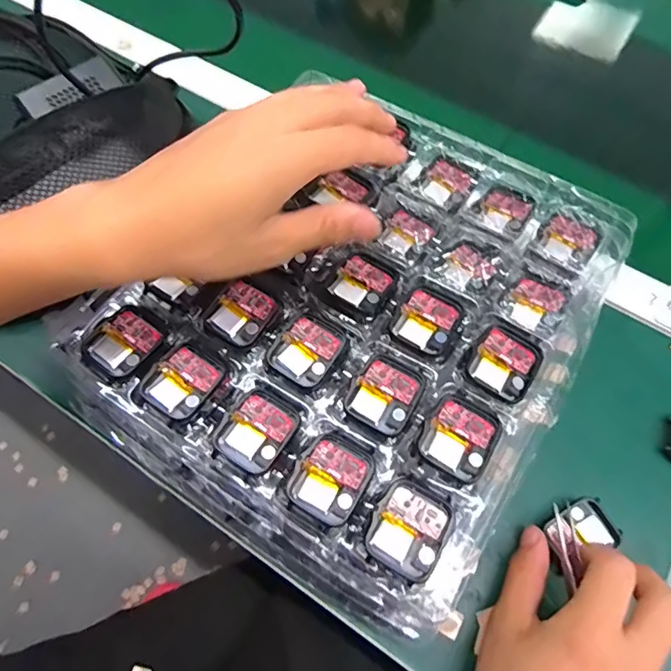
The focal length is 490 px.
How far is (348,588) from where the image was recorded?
275 millimetres

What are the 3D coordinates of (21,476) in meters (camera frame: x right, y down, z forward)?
(-0.648, 0.291, 1.012)

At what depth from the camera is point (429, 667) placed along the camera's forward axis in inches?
11.36

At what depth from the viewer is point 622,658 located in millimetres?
240

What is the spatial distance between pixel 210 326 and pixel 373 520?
14.9cm

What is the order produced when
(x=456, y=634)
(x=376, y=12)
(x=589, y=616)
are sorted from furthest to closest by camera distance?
1. (x=376, y=12)
2. (x=456, y=634)
3. (x=589, y=616)

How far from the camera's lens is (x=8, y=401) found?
1042mm

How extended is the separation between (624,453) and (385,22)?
1.22 meters

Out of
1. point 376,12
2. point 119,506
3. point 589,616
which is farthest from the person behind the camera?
point 376,12

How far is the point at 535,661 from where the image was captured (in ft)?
0.82

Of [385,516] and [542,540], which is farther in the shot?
[542,540]

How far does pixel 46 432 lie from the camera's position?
1.05 meters

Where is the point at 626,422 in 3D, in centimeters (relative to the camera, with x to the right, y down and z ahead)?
(21.3, 6.4, 36.0)

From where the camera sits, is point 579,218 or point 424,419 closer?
point 424,419

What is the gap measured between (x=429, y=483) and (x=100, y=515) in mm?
942

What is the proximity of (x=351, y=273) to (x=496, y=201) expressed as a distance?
13.0 centimetres

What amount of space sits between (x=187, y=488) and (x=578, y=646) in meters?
0.23

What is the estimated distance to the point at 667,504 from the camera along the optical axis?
328mm

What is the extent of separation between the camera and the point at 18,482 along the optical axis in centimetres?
100.7

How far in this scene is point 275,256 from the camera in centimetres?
25.6

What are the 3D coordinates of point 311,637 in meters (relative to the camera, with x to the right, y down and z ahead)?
(-0.019, 0.236, 0.384)

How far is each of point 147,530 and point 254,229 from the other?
0.92 meters

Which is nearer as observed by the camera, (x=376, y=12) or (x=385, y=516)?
(x=385, y=516)
